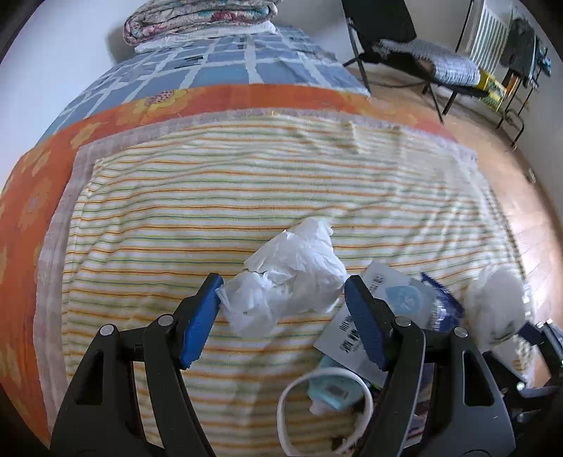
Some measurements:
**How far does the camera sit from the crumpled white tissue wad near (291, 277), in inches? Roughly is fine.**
The camera is 4 in from the crumpled white tissue wad near (291, 277).

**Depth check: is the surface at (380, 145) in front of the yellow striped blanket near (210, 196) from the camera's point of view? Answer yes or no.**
no

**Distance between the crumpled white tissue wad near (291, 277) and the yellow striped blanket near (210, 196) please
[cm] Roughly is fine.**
About 9 cm apart.

